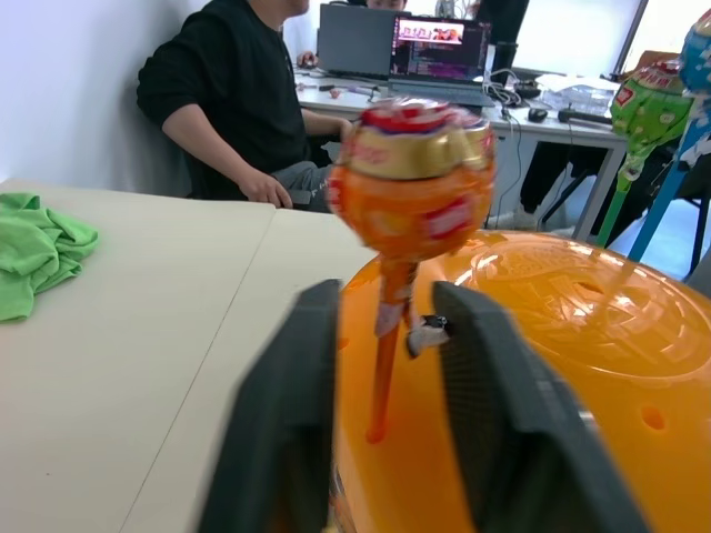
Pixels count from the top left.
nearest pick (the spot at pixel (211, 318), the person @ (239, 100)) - the spot at pixel (211, 318)
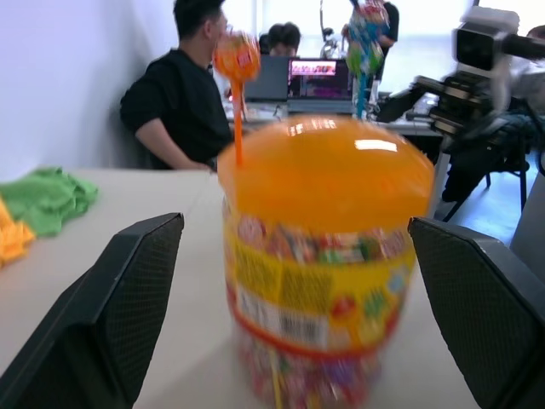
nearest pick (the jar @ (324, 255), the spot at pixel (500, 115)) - the jar @ (324, 255)
